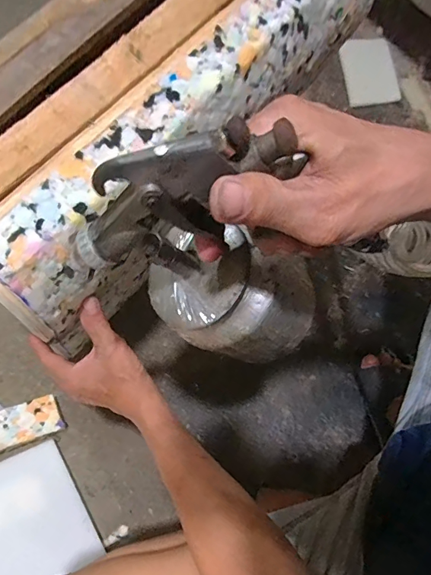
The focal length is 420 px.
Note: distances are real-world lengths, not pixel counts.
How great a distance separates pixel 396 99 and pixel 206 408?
2.605 feet

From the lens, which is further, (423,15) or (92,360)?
(423,15)

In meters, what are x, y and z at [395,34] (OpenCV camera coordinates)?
(0.398, -0.542, 1.087)

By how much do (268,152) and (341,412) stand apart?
61.2cm

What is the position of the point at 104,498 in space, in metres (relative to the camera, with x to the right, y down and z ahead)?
(-0.178, 0.344, 0.607)

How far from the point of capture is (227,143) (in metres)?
0.192

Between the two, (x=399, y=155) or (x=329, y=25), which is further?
(x=329, y=25)

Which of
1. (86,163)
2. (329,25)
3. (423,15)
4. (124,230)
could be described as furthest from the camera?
(423,15)

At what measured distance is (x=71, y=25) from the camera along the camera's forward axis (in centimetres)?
38.0

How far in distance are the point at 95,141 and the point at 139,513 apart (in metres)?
0.545

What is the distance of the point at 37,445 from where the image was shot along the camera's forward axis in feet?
2.074

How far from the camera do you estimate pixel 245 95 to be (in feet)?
1.368

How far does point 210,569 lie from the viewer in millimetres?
292

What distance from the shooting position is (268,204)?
0.662 ft

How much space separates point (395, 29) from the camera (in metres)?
1.078

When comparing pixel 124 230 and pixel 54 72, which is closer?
pixel 124 230

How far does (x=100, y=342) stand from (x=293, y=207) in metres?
0.263

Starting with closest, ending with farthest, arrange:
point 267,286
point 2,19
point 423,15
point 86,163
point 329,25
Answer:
point 267,286, point 86,163, point 329,25, point 423,15, point 2,19

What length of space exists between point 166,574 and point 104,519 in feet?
1.089

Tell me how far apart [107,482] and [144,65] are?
22.29 inches

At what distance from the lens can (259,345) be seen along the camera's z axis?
32.2 centimetres

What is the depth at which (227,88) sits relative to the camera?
15.43 inches

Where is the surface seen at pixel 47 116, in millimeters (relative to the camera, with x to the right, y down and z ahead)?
(-130, -124, 343)
